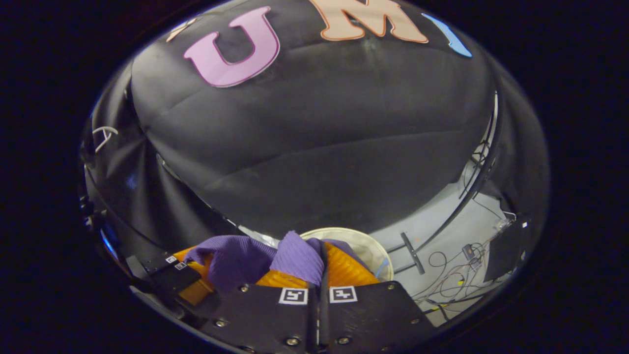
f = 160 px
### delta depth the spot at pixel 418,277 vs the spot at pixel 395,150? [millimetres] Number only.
116

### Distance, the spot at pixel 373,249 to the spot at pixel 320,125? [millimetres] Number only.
439

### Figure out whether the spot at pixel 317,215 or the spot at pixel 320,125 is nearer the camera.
spot at pixel 320,125

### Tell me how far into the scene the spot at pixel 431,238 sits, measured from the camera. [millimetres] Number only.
436

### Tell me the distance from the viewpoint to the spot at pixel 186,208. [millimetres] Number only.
485

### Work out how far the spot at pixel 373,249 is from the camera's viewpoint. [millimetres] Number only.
415

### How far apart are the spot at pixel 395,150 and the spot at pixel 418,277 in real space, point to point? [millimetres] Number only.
802

